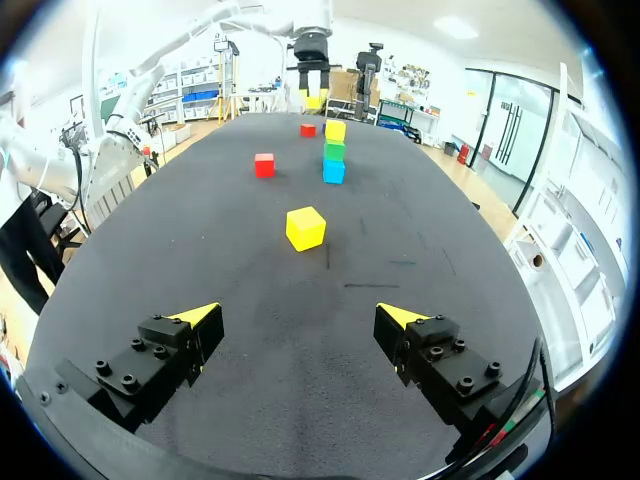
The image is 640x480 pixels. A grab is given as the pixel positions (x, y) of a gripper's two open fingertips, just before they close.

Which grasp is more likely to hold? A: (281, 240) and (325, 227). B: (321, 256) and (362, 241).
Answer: A

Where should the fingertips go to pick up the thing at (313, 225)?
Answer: [[266, 231], [343, 237]]

